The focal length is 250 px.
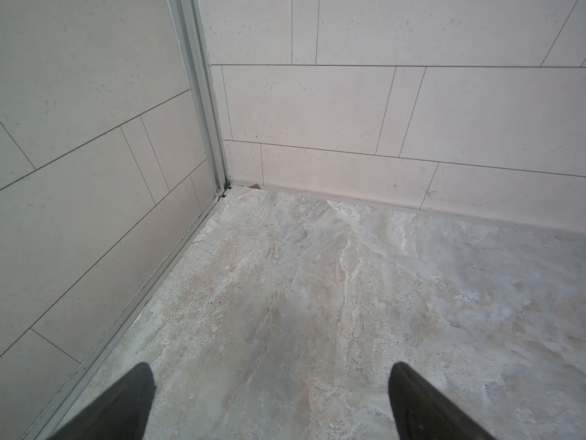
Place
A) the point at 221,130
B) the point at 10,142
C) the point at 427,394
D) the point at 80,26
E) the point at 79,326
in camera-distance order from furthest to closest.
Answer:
the point at 221,130
the point at 79,326
the point at 80,26
the point at 10,142
the point at 427,394

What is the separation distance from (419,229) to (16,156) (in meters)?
0.511

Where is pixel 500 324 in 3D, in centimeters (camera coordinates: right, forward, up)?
(23.7, 30.0, -11.3)

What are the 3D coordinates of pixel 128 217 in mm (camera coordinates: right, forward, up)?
(-242, 339, 3)

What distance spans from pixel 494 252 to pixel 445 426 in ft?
1.320

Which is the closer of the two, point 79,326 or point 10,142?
point 10,142

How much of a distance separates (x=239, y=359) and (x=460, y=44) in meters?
0.447

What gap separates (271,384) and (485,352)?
0.231m

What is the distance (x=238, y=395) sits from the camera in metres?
0.235

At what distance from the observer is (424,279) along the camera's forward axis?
0.344 m

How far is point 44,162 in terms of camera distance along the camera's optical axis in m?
0.234

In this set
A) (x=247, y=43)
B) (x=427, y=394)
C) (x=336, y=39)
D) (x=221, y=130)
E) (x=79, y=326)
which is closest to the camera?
(x=427, y=394)

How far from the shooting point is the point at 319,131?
1.458ft

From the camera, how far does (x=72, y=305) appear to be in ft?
0.894

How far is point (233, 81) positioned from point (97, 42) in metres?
0.200

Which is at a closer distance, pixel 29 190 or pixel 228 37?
pixel 29 190

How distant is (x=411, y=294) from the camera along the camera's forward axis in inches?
12.86

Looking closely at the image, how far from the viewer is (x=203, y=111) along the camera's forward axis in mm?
453

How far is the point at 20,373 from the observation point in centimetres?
22.3

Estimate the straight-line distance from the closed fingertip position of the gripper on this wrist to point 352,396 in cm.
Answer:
19.5

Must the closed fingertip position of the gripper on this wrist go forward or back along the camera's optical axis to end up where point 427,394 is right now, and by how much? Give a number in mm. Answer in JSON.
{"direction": "back", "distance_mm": 17}

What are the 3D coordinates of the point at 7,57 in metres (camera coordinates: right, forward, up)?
(-0.254, 0.202, 0.136)

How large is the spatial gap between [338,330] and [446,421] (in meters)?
0.235

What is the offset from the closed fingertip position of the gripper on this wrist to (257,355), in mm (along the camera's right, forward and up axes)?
(-31, 173, -85)

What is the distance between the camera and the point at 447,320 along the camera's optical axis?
11.85 inches

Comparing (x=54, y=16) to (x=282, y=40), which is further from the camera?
(x=282, y=40)

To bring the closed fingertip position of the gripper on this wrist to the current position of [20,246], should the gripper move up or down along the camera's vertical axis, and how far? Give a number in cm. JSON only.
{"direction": "up", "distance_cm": 3.3}
